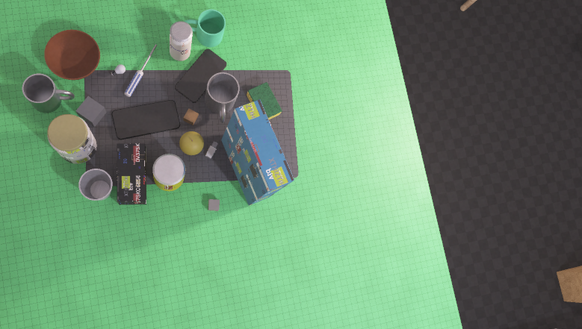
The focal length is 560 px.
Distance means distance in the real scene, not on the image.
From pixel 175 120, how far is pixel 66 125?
0.919 feet

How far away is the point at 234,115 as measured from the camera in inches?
45.95

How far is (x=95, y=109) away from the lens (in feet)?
4.354

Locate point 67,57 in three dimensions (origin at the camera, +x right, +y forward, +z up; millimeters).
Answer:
(-553, 1377, 266)

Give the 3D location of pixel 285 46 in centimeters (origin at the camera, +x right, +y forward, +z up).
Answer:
(-1.6, 151.2, 32.0)

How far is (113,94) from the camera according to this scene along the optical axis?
1389 millimetres

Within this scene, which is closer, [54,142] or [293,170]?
[54,142]

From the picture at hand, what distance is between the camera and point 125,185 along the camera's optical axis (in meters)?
1.285

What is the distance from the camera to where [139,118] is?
1.384 metres

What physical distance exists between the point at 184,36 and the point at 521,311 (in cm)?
197.6

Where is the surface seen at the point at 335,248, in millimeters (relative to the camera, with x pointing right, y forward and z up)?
(116, 1443, -218)

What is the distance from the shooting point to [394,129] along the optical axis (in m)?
1.539

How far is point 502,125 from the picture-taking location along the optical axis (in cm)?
263.5

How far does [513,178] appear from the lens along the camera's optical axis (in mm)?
2598

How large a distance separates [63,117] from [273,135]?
463 millimetres

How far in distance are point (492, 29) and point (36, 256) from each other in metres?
2.295

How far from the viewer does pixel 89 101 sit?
1.328 meters

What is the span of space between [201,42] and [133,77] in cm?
19.9

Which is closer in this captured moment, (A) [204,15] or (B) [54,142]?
(B) [54,142]

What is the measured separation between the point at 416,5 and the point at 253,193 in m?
1.725

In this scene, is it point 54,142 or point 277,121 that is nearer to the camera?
point 54,142
